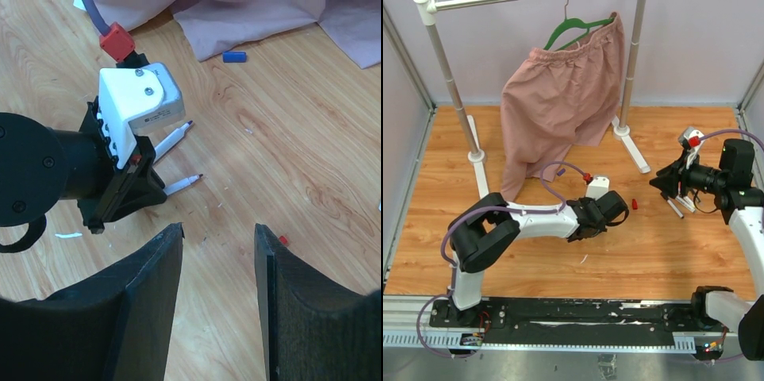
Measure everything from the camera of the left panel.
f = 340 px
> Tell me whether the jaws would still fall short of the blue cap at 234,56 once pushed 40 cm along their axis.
no
